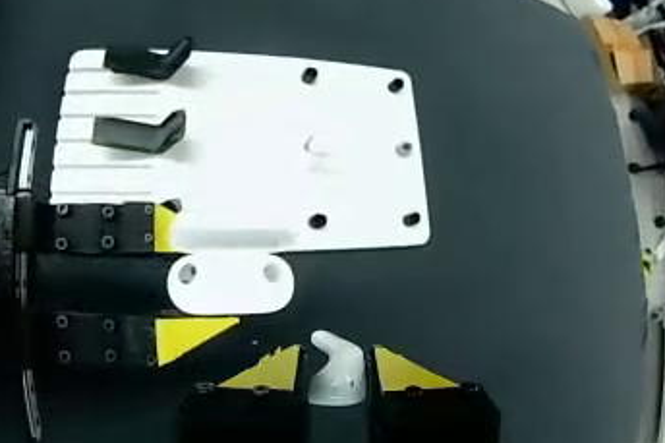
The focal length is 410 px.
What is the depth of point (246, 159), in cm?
29.8
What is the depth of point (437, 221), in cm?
35.2
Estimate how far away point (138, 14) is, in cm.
29.8
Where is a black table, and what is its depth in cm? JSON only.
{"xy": [524, 194], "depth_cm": 39.8}
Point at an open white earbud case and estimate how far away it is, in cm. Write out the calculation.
Position in the image: (242, 277)
Endpoints: (230, 250), (230, 314)
Size in the image = 314 - 250 = 64 px
Actual size: about 2.5 cm
Depth = focal length * actual size / size in the image = 410 * 2.5 / 64 = 16.0 cm
